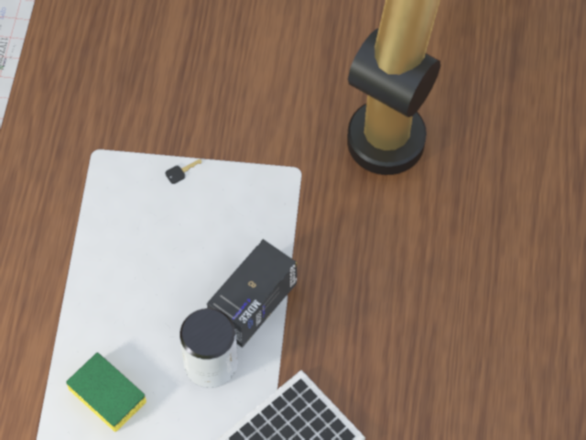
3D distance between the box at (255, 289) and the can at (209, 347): 0.4 ft
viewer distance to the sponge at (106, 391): 6.5 ft
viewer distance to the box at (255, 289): 6.6 ft
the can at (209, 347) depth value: 6.3 ft
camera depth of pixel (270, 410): 6.5 ft
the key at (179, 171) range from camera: 7.1 ft
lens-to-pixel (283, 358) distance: 6.7 ft
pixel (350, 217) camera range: 7.0 ft
